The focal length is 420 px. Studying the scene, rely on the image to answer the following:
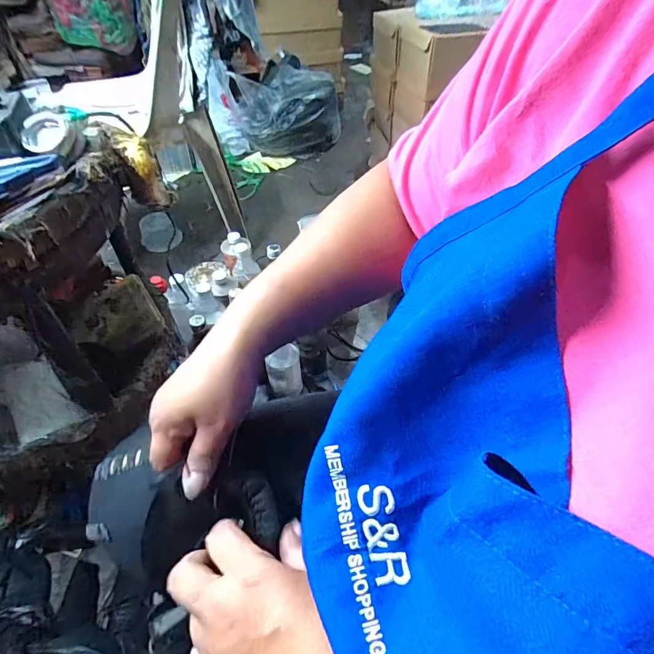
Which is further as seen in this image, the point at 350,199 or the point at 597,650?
the point at 350,199

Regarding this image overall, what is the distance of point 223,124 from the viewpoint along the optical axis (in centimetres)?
148.2

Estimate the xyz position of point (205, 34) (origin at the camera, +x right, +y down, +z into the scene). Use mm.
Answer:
(-247, -592, 858)

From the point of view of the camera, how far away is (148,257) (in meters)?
1.210

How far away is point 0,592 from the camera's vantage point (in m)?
0.639

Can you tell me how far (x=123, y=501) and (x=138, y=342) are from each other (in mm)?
301

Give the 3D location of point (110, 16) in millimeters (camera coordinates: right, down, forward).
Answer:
(-721, -1031, 1408)

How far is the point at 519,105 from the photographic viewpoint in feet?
0.619

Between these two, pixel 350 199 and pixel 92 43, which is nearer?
pixel 350 199

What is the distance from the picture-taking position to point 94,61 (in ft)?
4.953

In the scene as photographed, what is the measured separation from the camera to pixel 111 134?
494 mm

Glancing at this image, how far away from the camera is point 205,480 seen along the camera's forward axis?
305mm

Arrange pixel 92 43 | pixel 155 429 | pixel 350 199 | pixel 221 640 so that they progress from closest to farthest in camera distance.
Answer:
1. pixel 221 640
2. pixel 155 429
3. pixel 350 199
4. pixel 92 43

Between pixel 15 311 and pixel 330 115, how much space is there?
1.463m

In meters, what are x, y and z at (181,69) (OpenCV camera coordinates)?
(-0.306, -0.542, 0.893)

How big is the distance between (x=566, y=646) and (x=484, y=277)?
11.4 cm

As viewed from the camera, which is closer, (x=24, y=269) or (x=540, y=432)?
(x=540, y=432)

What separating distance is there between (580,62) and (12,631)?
0.834 meters

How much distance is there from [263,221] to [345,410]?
1283 mm

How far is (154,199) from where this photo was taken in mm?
545

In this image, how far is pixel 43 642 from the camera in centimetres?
54.3

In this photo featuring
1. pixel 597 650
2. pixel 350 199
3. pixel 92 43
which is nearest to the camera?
pixel 597 650

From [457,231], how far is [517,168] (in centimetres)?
3.8
